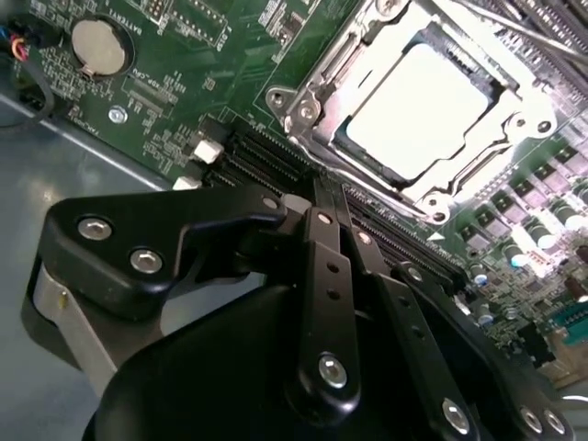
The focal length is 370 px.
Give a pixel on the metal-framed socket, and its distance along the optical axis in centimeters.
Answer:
[318,87], 14.1 centimeters

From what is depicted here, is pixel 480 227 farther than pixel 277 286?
Yes

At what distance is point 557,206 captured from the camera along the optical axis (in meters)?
0.169

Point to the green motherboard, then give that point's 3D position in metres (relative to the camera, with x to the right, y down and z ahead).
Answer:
(185, 55), at (-0.043, -0.064, 0.143)

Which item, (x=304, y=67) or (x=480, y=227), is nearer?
(x=304, y=67)

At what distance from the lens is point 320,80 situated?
5.47 inches

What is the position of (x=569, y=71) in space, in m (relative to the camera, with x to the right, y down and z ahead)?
(0.104, -0.055, 0.135)

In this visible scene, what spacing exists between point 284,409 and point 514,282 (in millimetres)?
183

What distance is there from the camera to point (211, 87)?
0.490ft

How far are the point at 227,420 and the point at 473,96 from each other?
13.6 cm

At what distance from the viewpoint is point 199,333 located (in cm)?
6.9

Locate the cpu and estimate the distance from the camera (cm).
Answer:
[420, 113], 14.1 cm

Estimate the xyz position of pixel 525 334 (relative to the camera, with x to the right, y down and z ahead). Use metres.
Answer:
(0.137, 0.069, 0.213)

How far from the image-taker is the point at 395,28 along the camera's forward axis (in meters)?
0.127

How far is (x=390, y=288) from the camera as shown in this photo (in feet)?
0.325

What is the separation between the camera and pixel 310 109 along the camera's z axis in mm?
146

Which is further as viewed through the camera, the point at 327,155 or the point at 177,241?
the point at 327,155

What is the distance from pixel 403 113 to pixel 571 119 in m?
0.071

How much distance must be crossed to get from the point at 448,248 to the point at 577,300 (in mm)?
72

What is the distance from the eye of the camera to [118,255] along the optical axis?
7.2cm
